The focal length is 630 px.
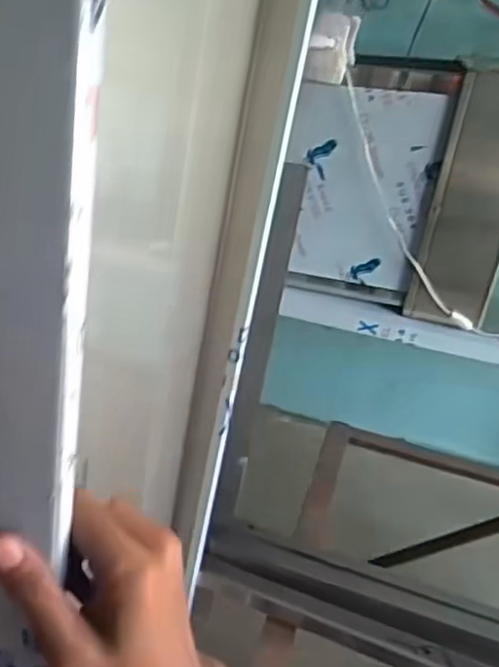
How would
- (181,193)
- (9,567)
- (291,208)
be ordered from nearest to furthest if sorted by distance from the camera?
1. (9,567)
2. (181,193)
3. (291,208)

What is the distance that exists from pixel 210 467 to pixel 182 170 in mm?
323

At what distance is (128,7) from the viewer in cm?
53.1

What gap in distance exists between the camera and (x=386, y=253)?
153.6 cm

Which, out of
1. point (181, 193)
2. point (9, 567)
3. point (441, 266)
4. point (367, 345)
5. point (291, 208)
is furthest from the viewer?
point (367, 345)

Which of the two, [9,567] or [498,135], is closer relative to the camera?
[9,567]

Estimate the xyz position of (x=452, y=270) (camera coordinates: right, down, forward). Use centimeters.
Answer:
(43.7, -13.7, 149.3)

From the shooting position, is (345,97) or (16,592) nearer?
(16,592)

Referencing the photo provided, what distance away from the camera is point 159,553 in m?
0.287

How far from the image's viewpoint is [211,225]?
0.604 metres

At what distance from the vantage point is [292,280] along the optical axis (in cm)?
164.2

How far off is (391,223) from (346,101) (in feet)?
0.939

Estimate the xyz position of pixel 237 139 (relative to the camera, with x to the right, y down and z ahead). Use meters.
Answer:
(-0.014, -0.171, 0.568)

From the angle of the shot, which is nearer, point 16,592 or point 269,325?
point 16,592

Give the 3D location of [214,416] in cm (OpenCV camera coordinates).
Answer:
(-4.0, 9.0, 67.5)

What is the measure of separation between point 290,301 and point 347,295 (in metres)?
0.136

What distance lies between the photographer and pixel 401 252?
1.517 metres

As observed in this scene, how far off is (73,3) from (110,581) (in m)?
0.218

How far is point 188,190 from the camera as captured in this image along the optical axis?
0.593m

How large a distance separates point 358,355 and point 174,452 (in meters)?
1.641

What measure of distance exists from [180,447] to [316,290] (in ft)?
3.218

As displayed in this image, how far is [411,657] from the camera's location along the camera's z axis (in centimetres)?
76.4

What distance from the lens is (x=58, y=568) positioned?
0.266m
